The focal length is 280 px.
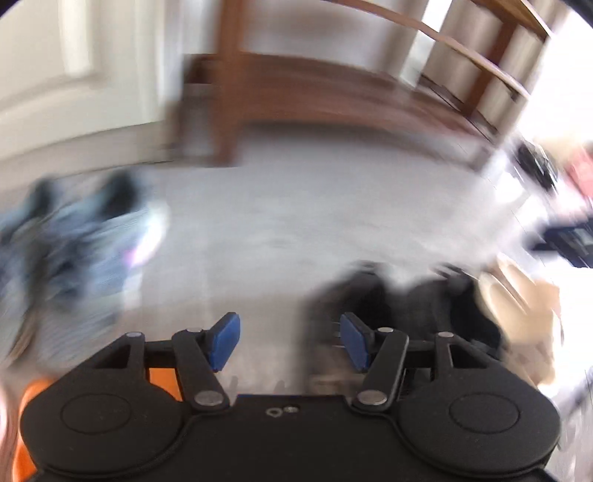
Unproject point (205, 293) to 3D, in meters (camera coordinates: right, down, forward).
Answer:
(-0.098, 0.042, 0.299)

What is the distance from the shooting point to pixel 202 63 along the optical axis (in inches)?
18.11

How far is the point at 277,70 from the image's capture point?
48.0 cm

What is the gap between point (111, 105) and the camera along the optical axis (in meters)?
0.275

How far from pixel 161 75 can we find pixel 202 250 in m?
0.253

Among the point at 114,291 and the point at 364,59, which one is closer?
the point at 114,291

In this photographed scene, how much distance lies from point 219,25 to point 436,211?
467 millimetres

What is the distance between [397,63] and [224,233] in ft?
2.577

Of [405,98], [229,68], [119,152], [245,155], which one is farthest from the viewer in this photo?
[405,98]

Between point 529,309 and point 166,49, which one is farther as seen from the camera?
point 529,309

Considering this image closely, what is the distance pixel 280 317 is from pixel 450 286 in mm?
185

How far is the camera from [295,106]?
0.387 metres

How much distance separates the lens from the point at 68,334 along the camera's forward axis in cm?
19.7

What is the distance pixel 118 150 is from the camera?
352mm

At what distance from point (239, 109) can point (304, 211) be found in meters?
0.179

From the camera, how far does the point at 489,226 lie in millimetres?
501

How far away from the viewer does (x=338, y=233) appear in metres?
0.389

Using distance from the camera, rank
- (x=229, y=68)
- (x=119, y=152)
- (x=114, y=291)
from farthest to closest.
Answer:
(x=119, y=152) → (x=229, y=68) → (x=114, y=291)

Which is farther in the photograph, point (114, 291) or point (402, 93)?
point (402, 93)

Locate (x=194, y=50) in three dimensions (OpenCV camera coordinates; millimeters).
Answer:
(-251, -514, 525)

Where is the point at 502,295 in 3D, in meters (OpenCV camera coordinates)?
(0.341, 0.065, 0.362)

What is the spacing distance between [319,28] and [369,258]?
0.639 meters

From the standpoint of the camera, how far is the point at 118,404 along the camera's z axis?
0.050m
